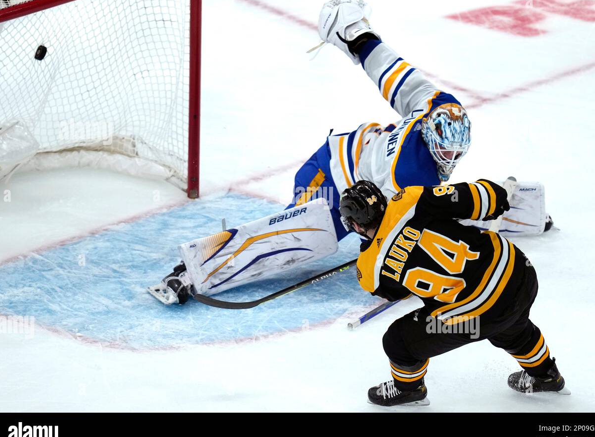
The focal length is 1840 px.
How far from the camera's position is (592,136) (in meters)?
9.76

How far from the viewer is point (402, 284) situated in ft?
16.0

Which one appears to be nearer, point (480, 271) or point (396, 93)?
point (480, 271)

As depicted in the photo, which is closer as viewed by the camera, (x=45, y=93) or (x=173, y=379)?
(x=173, y=379)

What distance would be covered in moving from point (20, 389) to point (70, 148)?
3.32 metres

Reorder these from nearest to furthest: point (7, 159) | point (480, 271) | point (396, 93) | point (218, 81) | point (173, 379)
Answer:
1. point (480, 271)
2. point (173, 379)
3. point (396, 93)
4. point (7, 159)
5. point (218, 81)

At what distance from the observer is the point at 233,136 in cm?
969

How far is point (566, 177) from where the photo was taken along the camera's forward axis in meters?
8.87

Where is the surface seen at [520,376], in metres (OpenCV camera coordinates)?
(0.67, 0.48, 5.55)

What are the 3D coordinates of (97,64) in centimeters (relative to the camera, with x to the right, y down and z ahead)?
(-93, -72, 855)

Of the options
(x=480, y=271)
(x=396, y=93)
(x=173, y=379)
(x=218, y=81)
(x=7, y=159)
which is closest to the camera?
(x=480, y=271)

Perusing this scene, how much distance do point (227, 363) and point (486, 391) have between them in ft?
2.79

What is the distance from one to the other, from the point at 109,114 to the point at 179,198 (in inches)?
24.9

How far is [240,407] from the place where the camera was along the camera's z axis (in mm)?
5333

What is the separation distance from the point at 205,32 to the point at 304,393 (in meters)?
6.96

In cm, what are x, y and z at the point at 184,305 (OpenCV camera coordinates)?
(-41, 32, 665)

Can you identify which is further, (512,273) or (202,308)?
(202,308)

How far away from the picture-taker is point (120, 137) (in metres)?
8.65

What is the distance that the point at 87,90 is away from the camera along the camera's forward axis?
8.63 m

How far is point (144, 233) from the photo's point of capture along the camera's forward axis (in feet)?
25.3

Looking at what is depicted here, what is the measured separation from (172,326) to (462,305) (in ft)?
5.72

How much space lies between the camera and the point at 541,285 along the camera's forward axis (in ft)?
22.7
